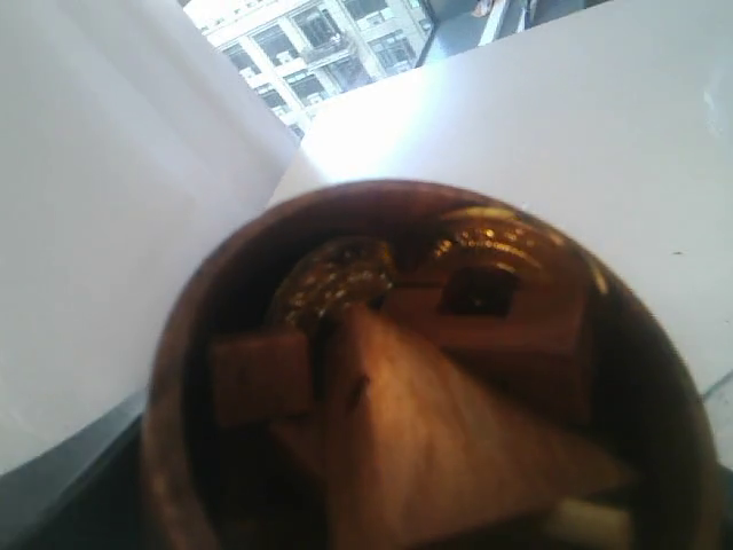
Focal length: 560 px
The estimated depth of the surface at x=174, y=108 from the camera is 24.4 inches.
The real-world distance between the surface at x=156, y=272 and the surface at x=670, y=313 is approximately 18.5 inches.
From where the picture was taken, the surface at x=156, y=272 is about 23.0 inches away.
The extra depth of the surface at x=255, y=101 over the surface at x=70, y=507 is 25.6 inches.
